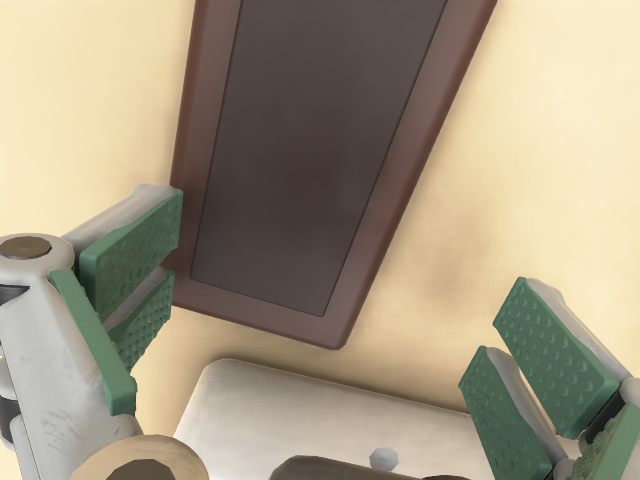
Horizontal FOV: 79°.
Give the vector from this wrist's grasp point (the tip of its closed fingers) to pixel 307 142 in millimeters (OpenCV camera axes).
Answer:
(-9, -51, -10)

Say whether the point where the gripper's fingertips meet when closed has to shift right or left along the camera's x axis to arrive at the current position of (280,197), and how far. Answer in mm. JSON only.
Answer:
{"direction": "left", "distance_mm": 19}

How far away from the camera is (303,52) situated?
0.113m

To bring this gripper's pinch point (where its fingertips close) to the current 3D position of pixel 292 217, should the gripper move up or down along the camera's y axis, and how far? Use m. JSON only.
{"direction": "up", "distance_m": 0.028}

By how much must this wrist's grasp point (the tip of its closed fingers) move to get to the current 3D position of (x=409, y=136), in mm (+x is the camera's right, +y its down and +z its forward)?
(24, -53, -10)

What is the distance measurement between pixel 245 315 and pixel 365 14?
0.115m

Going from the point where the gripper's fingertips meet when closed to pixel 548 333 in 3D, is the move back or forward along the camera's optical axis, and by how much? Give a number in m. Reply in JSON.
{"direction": "back", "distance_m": 0.027}

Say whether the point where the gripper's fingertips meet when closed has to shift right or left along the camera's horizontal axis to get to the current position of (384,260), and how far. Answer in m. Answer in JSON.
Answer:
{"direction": "right", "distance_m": 0.021}

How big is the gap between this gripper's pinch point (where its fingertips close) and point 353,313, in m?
0.025

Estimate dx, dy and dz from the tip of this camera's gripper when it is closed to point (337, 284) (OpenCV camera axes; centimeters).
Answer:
(0.2, -0.3, 1.6)

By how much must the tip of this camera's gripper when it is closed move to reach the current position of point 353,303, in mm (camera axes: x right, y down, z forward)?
(8, 5, 19)

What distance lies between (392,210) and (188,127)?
2.91 inches

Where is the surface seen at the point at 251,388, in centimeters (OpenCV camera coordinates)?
(-3.0, 6.5, 17.0)

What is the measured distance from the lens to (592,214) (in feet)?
0.478

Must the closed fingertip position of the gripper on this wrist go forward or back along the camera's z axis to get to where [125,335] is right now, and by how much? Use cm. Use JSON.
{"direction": "back", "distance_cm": 2.9}

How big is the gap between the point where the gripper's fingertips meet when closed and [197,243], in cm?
5.4

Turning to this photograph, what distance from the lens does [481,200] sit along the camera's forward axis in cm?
14.6

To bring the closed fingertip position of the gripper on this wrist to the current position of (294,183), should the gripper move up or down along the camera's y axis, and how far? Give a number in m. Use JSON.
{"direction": "up", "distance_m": 0.039}

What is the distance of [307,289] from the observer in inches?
5.84

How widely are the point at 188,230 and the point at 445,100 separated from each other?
0.324 feet
